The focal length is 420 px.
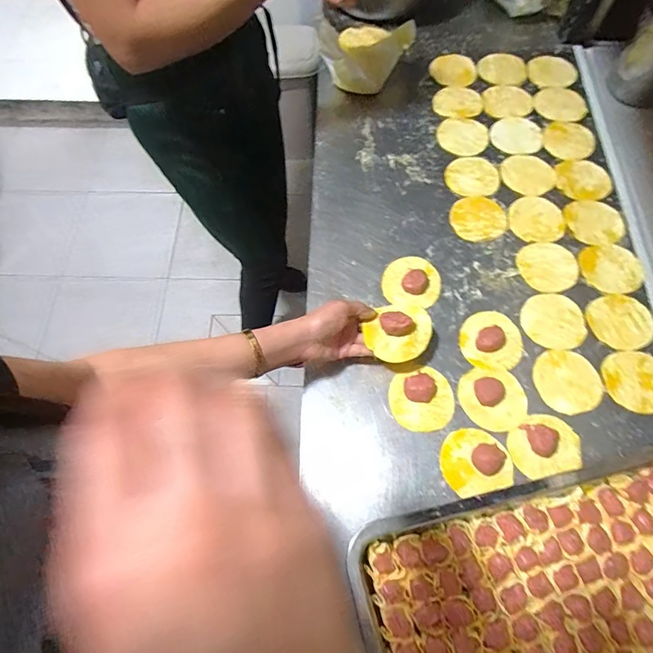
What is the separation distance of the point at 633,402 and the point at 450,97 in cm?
56.8

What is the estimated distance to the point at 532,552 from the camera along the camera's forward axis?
44.6 cm

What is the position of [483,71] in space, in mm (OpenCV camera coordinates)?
(284, -461, 765)

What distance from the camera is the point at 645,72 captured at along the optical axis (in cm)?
69.1

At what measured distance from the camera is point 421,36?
801mm

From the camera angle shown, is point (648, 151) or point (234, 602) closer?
point (234, 602)

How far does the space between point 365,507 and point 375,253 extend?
349 millimetres

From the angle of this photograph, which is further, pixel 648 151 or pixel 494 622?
pixel 648 151

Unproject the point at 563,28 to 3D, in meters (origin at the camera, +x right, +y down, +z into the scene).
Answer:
(0.434, -0.546, 0.776)

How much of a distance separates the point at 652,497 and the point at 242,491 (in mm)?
533

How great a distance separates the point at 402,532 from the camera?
0.456 metres

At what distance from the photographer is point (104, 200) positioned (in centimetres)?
177.6

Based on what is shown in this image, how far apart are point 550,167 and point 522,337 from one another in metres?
0.314

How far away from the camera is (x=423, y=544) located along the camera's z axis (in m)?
0.452

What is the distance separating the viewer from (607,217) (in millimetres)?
640

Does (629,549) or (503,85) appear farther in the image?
(503,85)

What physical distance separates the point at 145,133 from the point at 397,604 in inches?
32.37

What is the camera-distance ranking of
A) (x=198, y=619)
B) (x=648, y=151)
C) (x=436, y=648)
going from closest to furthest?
1. (x=198, y=619)
2. (x=436, y=648)
3. (x=648, y=151)

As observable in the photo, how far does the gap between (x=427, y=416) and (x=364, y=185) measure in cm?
36.9

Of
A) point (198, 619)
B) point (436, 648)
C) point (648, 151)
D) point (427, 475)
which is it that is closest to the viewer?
point (198, 619)

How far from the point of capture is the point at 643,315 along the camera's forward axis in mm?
579

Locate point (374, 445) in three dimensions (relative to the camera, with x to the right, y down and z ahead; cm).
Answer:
(6.0, 14.8, 52.9)

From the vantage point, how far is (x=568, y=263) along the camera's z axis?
61.0 cm
